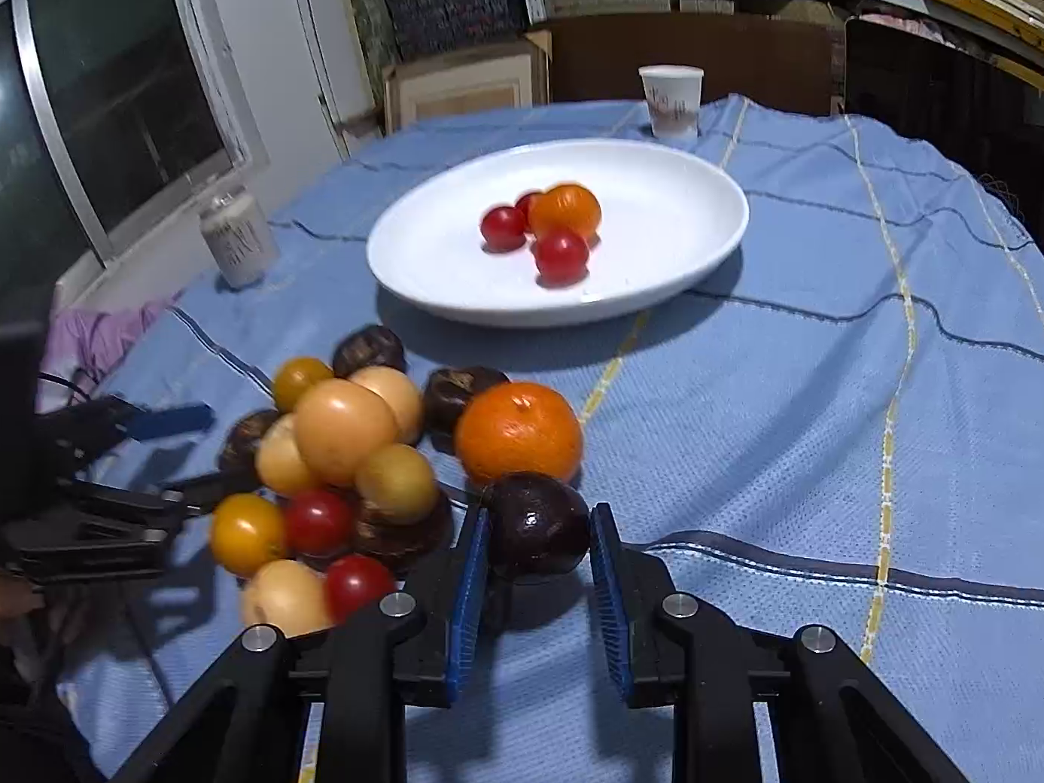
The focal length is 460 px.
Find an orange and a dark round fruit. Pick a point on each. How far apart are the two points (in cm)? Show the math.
Orange: at (518, 426), depth ≈ 16.0 cm
Dark round fruit: at (539, 518), depth ≈ 11.9 cm
Gap in the image plane ≈ 2.3 cm
Depth gap = 16.0 - 11.9 = 4.1 cm
Total distance = sqrt(gap in the image plane^2 + depth gap^2) = sqrt(2.3^2 + 4.1^2) = 4.7 cm
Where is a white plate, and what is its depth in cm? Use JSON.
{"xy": [673, 212], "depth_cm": 30.7}
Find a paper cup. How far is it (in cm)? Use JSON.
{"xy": [673, 86], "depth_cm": 39.7}
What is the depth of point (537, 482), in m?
0.13
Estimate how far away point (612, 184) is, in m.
0.35
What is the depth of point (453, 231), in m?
0.34
